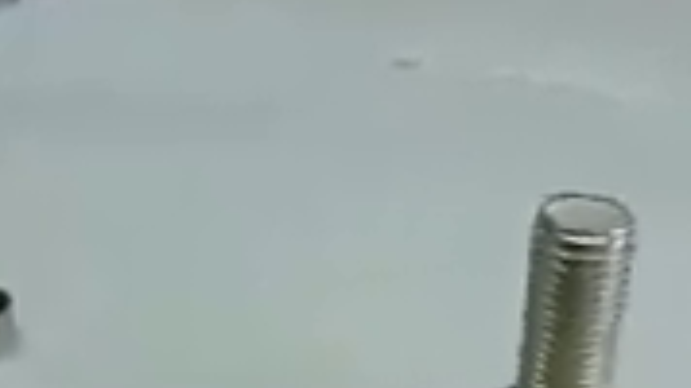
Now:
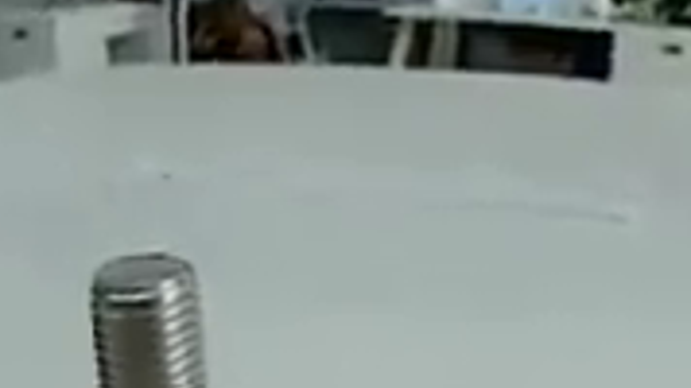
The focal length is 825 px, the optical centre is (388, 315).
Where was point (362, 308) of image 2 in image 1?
[639, 217]
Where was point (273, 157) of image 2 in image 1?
[500, 45]
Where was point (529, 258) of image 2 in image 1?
out of view
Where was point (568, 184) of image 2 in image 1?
out of view
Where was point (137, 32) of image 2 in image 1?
out of view
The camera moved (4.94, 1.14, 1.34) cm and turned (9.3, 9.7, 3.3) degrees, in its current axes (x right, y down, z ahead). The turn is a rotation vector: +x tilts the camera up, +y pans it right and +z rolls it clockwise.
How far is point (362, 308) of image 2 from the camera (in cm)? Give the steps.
Match in image 1: (639, 217)
Lens distortion: too large to triangulate
Depth by eye ~ 29.1 cm
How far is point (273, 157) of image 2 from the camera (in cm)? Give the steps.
Match in image 1: (500, 45)
Lens distortion: too large to triangulate
Depth by eye ~ 51.9 cm
